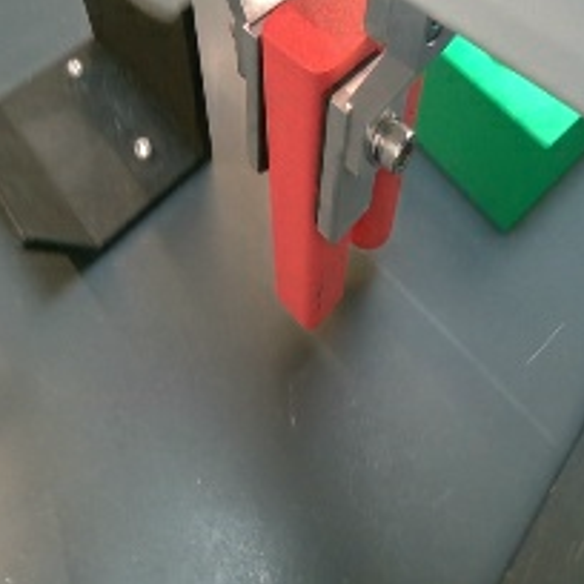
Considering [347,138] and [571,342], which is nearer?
[347,138]

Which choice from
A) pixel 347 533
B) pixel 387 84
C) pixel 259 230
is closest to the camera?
pixel 387 84

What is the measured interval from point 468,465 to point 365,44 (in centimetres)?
14.0

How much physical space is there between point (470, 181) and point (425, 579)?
0.15m

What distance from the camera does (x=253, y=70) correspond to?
0.13 m

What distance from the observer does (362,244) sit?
22.0 centimetres

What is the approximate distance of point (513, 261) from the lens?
23.6 centimetres

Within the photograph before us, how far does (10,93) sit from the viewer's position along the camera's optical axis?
0.27m

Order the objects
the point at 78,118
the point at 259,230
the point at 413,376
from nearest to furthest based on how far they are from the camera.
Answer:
1. the point at 413,376
2. the point at 259,230
3. the point at 78,118

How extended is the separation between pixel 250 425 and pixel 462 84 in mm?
163

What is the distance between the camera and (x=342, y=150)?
11.9 centimetres

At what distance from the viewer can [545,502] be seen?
0.592ft

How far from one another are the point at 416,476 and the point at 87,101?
0.24 m

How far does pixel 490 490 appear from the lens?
190 millimetres

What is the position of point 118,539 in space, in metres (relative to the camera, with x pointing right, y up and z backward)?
(-0.069, -0.074, -0.178)

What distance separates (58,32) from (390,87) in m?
0.29

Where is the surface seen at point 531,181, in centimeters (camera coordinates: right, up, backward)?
(11.5, 4.0, -21.7)

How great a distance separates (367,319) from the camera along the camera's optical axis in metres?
0.22

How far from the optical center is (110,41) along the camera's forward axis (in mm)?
278

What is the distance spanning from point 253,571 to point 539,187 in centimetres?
19.6

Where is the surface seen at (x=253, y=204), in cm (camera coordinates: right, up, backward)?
(-2.2, 3.7, -24.8)

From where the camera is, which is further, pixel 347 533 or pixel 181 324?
pixel 181 324

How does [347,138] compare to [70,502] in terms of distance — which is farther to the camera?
[70,502]
